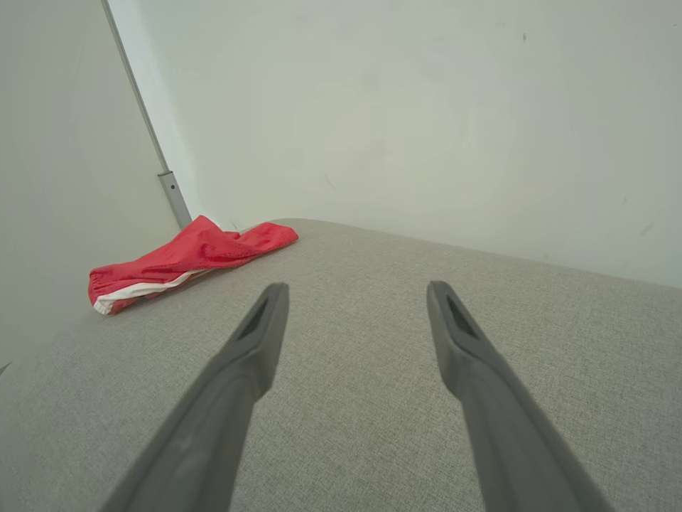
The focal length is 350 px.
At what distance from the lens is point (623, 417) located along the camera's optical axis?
195mm

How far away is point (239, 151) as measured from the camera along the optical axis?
35.47 inches

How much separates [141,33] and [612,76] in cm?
107.5

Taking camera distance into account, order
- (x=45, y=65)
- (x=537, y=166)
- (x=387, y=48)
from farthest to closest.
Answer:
(x=45, y=65), (x=387, y=48), (x=537, y=166)

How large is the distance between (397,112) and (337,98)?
0.13 meters

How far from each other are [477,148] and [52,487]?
584mm

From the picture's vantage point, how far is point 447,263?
15.60 inches

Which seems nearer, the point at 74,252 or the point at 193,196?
the point at 74,252

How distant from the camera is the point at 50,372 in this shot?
368mm

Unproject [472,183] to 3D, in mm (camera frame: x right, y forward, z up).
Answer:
(209, 538, 115)

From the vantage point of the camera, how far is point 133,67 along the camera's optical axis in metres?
0.94

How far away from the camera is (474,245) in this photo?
0.58 meters

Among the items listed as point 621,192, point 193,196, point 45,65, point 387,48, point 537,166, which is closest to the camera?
point 621,192

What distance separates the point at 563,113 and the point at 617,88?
0.202 feet

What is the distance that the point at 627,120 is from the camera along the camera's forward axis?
378mm

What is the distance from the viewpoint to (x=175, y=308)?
0.41 meters

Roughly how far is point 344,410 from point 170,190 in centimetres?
101.7

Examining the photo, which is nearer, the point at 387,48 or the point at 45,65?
the point at 387,48

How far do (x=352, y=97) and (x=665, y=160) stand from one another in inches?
18.54

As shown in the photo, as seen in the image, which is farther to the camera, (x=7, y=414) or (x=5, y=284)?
(x=5, y=284)

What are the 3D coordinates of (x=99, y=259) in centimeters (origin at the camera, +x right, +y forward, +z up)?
(-64.2, 97.0, -1.1)

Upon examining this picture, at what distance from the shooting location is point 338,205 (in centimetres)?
75.3

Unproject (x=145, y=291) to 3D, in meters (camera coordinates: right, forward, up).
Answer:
(-0.228, 0.424, -0.041)
